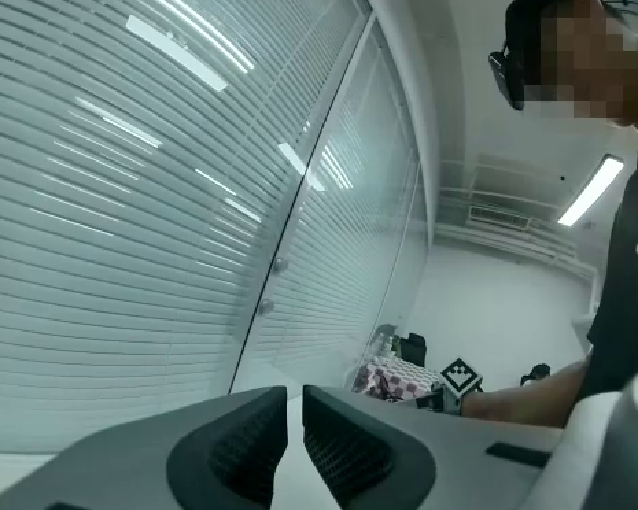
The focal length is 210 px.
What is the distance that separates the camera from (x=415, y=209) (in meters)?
1.95

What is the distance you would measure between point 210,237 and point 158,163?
15.6cm

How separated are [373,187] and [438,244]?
3734mm

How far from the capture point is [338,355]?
3.431 feet

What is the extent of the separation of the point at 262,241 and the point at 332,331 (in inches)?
24.19

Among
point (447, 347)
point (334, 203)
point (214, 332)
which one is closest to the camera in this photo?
point (214, 332)

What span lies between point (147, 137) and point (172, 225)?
0.14 metres

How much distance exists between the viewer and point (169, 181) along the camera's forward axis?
27.8 cm

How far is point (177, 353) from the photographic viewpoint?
0.32m

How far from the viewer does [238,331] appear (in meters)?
0.44

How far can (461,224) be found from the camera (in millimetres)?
3574

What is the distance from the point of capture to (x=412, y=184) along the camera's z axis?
5.552 feet

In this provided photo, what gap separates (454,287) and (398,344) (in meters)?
1.86

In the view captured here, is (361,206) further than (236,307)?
Yes

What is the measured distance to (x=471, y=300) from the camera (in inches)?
134.96

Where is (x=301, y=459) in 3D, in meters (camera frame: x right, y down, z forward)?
(-0.032, 0.510, 0.366)

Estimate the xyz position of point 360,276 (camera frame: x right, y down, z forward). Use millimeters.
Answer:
(210, 105, 1045)

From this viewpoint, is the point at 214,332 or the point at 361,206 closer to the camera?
the point at 214,332

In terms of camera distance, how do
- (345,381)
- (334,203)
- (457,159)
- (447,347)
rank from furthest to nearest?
(447,347) > (457,159) > (345,381) > (334,203)

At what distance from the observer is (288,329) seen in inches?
24.09

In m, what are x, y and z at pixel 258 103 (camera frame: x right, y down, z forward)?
(-0.117, -0.322, 0.384)

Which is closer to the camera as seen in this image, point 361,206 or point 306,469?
point 306,469

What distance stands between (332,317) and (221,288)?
1.932ft
